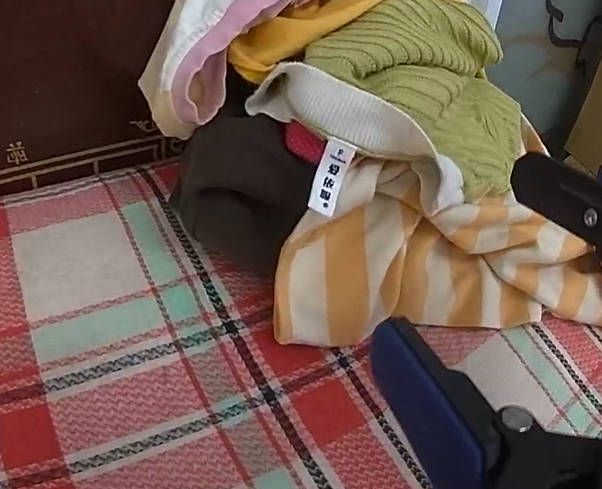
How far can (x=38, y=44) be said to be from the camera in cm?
25.8

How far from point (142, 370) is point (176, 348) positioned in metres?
0.024

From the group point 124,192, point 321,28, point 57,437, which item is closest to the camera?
point 57,437

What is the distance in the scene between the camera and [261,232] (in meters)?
0.267

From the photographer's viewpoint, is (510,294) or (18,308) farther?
(510,294)

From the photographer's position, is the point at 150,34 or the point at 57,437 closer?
the point at 57,437

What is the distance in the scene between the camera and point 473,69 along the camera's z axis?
330 mm

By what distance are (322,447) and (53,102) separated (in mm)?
294

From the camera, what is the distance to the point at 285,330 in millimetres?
259

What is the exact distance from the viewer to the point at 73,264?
0.273 m

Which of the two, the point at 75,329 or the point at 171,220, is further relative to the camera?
the point at 171,220

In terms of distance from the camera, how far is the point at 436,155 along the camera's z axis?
0.749ft

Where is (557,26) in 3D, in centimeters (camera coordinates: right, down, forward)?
(53.7, -39.1, 74.6)

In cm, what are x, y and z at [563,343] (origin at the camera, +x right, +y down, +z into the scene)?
(20.9, 7.9, 31.6)

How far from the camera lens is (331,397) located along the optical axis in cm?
25.6

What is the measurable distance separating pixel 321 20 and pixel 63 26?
0.575 ft

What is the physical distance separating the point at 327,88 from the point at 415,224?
0.100m

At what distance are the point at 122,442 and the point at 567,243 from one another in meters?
0.330

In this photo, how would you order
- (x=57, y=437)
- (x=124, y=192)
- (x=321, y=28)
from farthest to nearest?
(x=124, y=192)
(x=321, y=28)
(x=57, y=437)

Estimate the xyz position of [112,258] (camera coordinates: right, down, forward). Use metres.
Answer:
(-0.121, 0.011, 0.284)

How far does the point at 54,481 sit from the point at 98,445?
31 mm

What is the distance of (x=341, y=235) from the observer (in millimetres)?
259

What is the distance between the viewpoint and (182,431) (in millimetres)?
224
